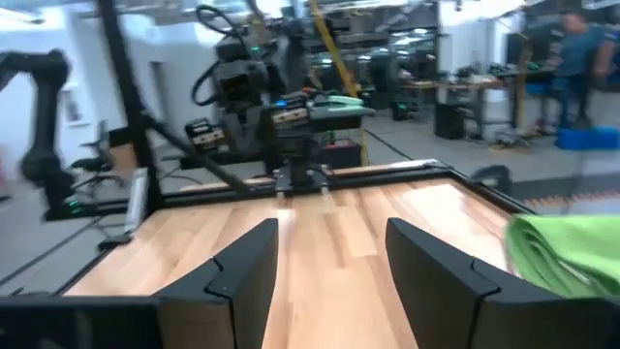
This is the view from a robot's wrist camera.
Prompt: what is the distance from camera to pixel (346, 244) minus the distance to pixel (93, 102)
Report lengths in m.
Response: -3.33 m

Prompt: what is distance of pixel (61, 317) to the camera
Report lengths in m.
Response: 0.04 m

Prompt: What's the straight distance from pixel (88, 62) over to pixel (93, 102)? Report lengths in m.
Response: 0.47 m

